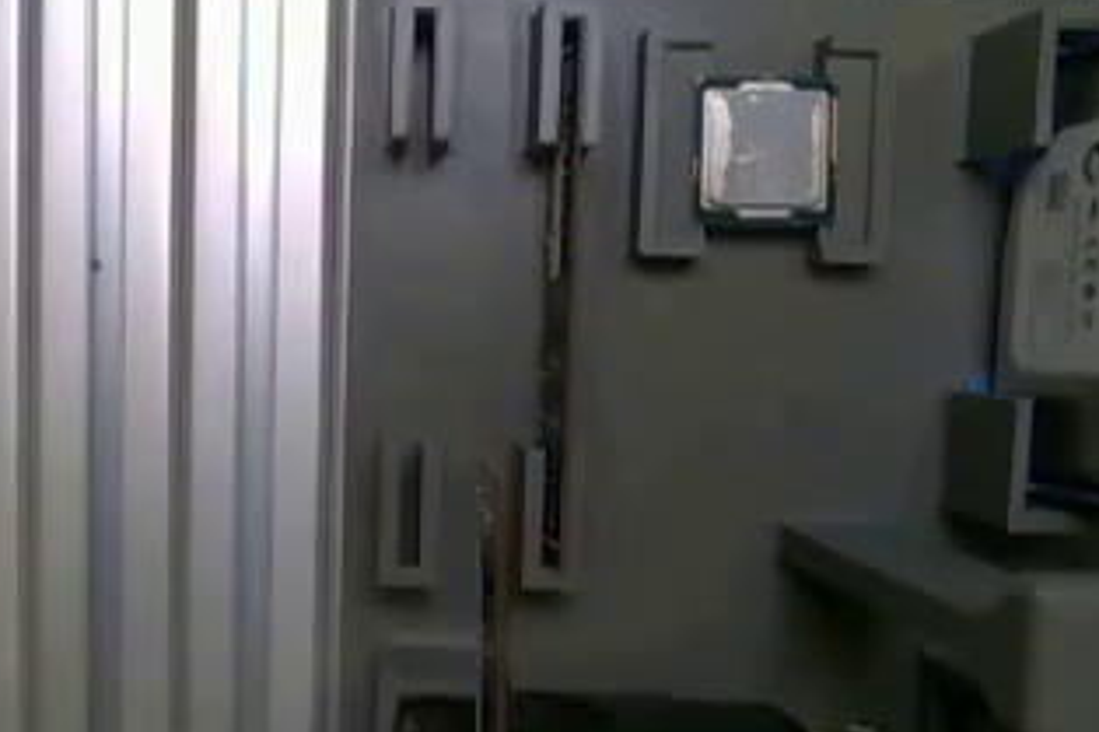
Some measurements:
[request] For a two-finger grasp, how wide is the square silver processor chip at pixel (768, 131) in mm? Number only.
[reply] 33
